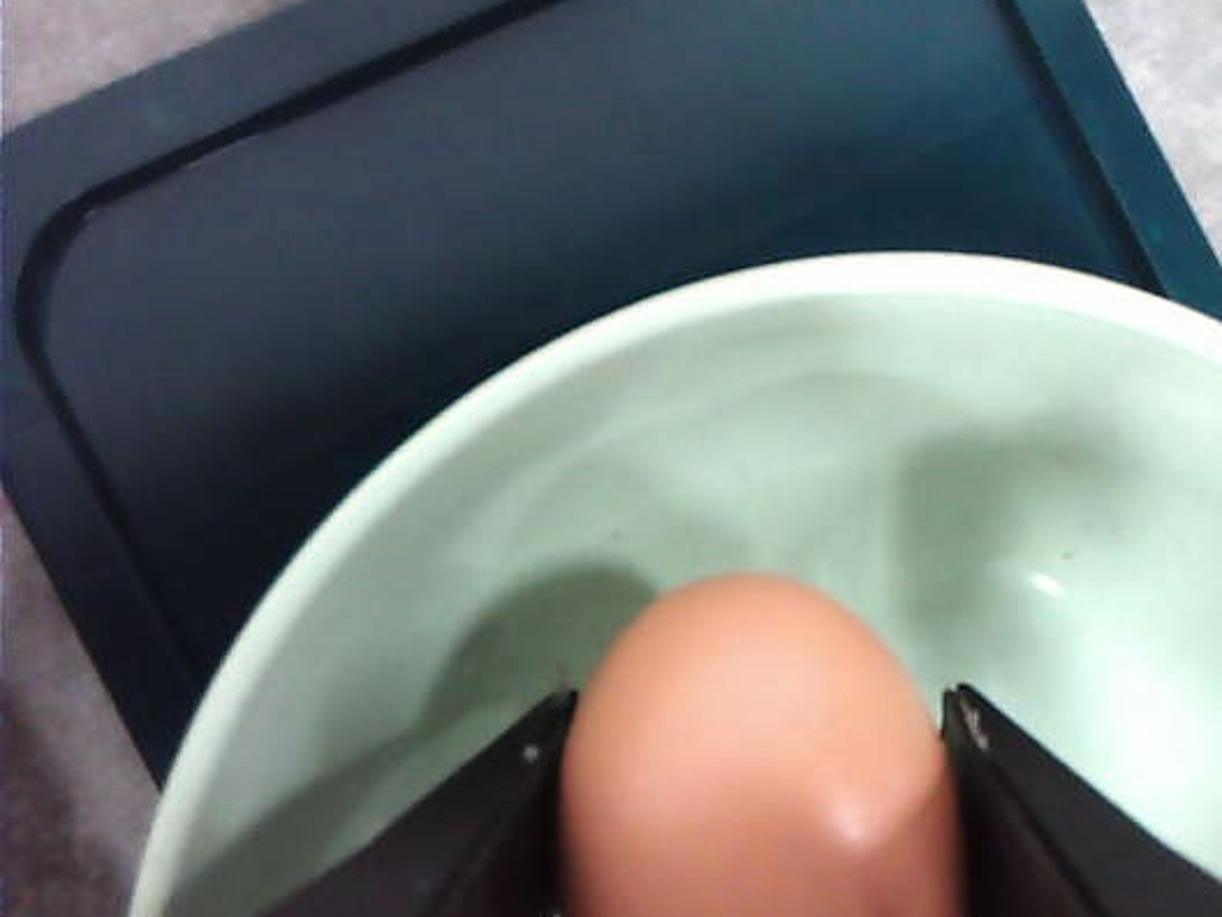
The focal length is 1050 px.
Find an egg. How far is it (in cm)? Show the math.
Pixel: (764, 830)
Edges: (561, 800), (954, 800)
Span in pixels = 954 - 561 = 393 px
Actual span ≈ 3.9 cm
Distance = focal length × actual span / span in pixels = 1050 × 3.9 / 393 = 10.4 cm
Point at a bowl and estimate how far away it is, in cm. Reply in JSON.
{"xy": [1102, 515], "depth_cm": 13.1}
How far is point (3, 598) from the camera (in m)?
0.141
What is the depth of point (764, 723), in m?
0.099
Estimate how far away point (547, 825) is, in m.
0.105
